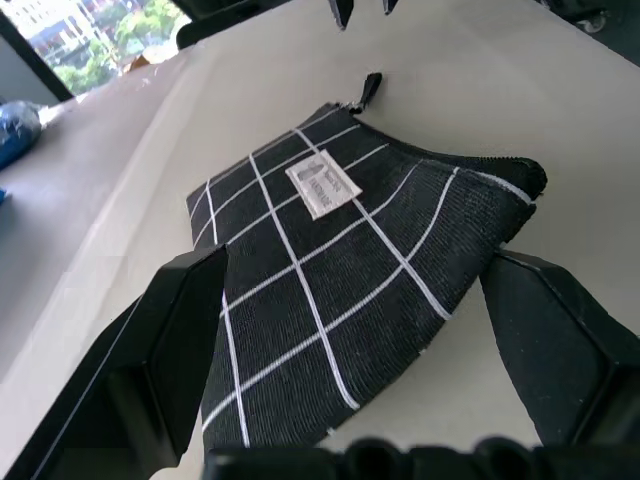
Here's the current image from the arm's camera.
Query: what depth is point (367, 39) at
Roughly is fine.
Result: roughly 37 cm
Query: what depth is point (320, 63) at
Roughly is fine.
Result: roughly 37 cm
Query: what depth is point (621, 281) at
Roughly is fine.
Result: roughly 12 cm
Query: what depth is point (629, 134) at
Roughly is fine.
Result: roughly 17 cm
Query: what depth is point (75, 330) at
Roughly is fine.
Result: roughly 24 cm
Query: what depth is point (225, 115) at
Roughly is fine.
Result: roughly 38 cm
